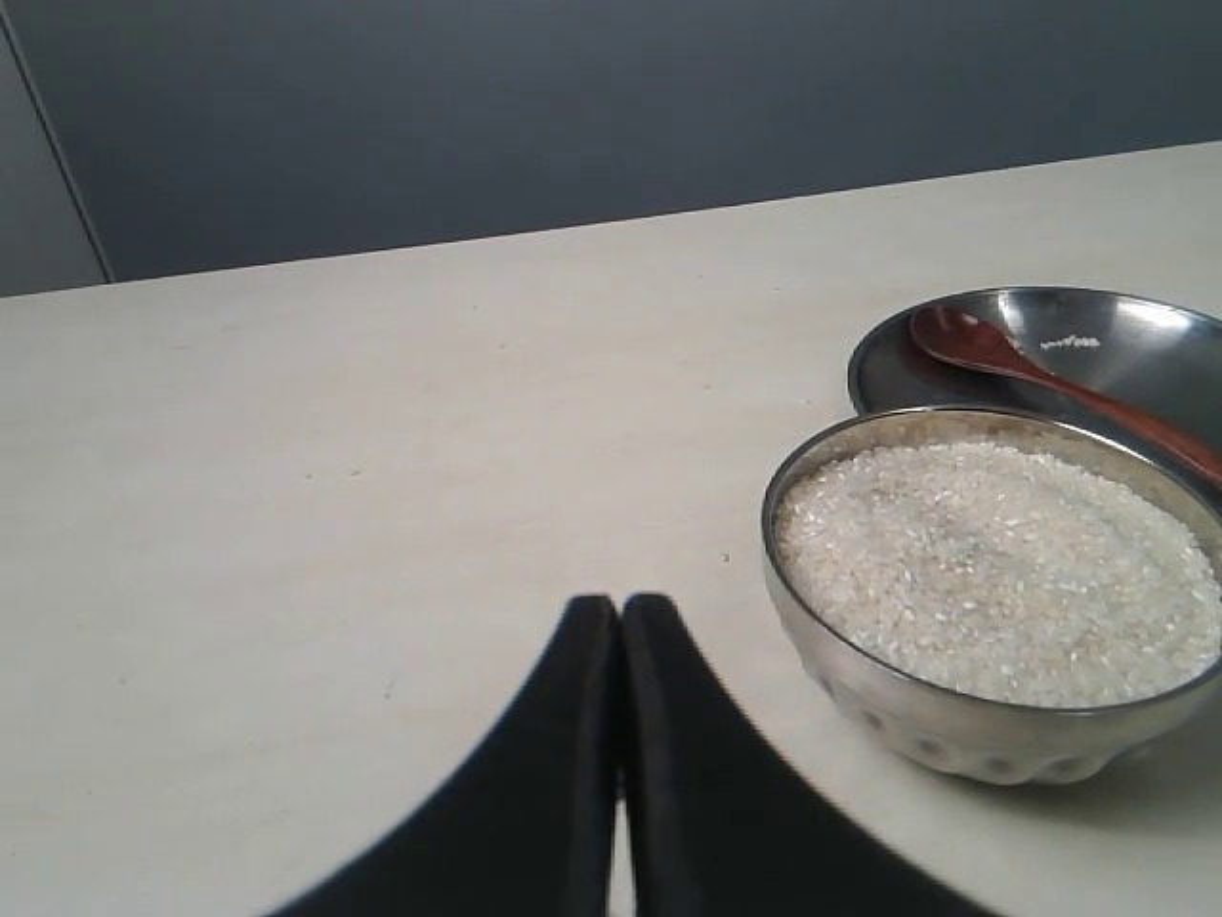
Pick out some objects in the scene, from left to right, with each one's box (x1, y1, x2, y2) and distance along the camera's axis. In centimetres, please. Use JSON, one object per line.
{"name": "silver metal bowl", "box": [762, 405, 1222, 785], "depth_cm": 24.8}
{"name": "white rice", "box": [775, 443, 1222, 707], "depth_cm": 28.4}
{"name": "silver metal bowl", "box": [848, 287, 1222, 455], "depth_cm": 46.7}
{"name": "dark red spoon", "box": [909, 306, 1222, 487], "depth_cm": 49.4}

